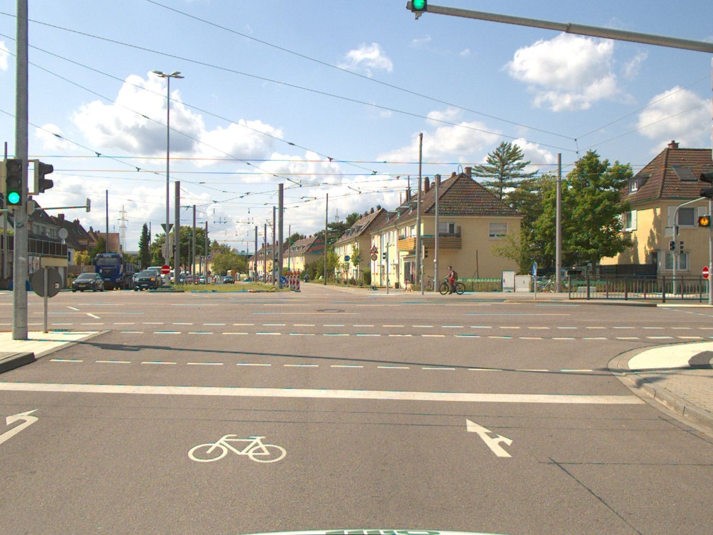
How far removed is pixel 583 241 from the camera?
168 ft

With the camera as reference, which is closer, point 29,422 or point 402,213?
point 29,422

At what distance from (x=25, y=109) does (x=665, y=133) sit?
11751mm

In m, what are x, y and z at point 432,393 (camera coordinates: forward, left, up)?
(8.82, -0.93, -1.46)

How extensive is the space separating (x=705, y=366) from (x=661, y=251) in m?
41.5

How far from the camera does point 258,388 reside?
884 centimetres

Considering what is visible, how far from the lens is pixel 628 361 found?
1193 cm

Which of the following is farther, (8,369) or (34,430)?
(8,369)

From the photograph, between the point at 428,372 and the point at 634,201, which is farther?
the point at 634,201

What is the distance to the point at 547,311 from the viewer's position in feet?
69.6

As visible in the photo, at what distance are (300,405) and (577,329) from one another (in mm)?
10596

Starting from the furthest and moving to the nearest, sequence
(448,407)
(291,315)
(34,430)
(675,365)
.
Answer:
(291,315) > (675,365) > (448,407) > (34,430)

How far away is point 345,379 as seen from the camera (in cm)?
963

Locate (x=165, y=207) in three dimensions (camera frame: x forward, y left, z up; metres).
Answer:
(48.76, 12.98, 3.93)

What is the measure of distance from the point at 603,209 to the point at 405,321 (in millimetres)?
33225

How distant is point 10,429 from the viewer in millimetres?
6449

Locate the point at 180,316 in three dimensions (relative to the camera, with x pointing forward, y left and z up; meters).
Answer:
(18.54, 4.54, -1.22)

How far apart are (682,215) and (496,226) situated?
17667 mm

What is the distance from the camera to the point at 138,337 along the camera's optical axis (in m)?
14.0

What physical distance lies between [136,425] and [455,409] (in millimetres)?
3363

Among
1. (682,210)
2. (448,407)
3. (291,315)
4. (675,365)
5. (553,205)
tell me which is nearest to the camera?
(448,407)

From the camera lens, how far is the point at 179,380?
9335mm

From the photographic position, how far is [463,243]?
63.7 metres
